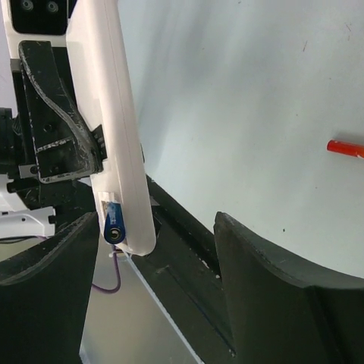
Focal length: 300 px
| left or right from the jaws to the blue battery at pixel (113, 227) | Left |
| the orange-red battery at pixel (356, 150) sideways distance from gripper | Right 166 millimetres |
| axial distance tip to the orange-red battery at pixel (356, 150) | 94 millimetres |
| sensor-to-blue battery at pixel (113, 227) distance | 142 millimetres |
